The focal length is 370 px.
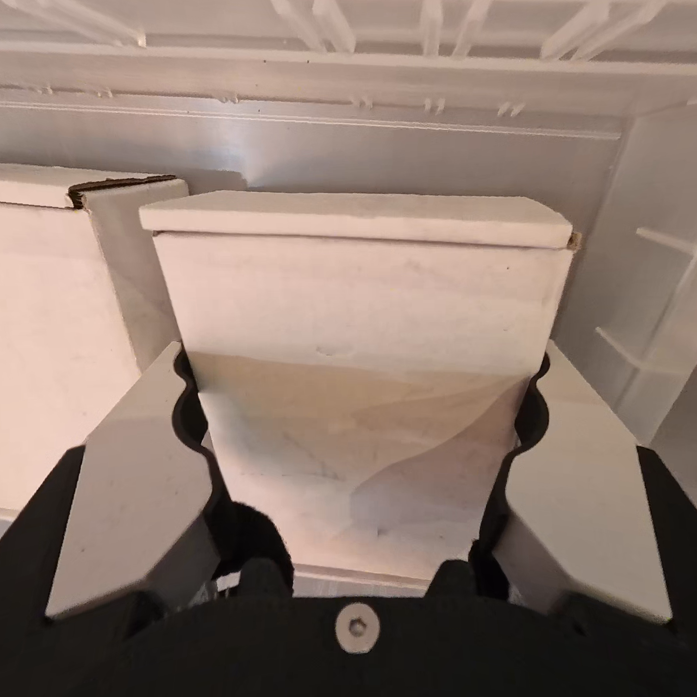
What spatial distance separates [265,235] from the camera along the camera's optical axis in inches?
3.73

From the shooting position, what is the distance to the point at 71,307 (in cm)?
12.0

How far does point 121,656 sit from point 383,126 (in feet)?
0.486

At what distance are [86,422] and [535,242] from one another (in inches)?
6.40

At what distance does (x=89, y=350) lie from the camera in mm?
127

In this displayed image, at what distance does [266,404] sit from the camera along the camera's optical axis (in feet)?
0.392

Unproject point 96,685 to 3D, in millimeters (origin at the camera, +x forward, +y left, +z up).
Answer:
(43, 30, -40)

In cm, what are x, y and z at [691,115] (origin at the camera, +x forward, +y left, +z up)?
(9.5, -8.7, 5.8)

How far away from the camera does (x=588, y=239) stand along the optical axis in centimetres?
13.5

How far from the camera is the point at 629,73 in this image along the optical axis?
8.0cm

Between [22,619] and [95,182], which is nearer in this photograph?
[22,619]

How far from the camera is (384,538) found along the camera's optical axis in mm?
142

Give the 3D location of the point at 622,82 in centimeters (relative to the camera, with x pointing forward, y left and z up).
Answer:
(8.7, -6.3, 6.1)

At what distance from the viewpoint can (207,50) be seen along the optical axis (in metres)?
0.089

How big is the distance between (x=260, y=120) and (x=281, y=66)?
0.033 metres

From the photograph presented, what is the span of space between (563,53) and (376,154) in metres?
0.071

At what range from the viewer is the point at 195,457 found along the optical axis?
3.11 inches

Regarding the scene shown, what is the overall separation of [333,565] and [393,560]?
2.6cm

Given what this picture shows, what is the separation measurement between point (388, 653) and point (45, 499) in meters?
0.068

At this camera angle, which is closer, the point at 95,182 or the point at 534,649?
the point at 534,649
